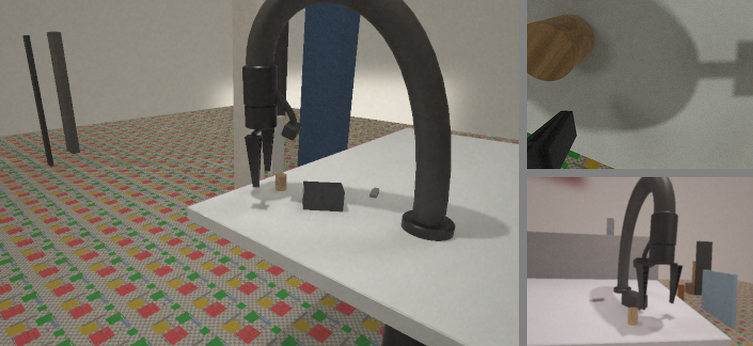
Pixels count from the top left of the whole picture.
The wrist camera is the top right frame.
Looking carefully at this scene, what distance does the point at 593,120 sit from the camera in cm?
16.6

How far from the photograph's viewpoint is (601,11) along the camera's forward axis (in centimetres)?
14.0

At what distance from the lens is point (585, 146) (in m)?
0.173

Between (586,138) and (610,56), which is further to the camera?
(586,138)

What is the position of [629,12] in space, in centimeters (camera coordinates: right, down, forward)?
(-0.6, -4.0, 13.9)

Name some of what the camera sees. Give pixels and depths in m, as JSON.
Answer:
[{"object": "cylinder", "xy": [553, 46], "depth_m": 0.111}]

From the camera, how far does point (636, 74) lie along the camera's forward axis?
152 millimetres

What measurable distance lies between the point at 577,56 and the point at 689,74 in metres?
0.068

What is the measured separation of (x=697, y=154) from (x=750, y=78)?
6.3cm

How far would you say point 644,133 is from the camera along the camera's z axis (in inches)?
6.55

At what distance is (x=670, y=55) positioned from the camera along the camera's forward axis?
0.146 metres

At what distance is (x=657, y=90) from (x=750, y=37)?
0.205ft

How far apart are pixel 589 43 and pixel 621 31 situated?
0.068 feet

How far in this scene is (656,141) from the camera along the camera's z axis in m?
0.168

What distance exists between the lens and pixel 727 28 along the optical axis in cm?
13.8

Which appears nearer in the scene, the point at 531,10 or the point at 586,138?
the point at 531,10

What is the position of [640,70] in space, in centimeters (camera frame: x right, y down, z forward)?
(0.0, -0.9, 15.1)
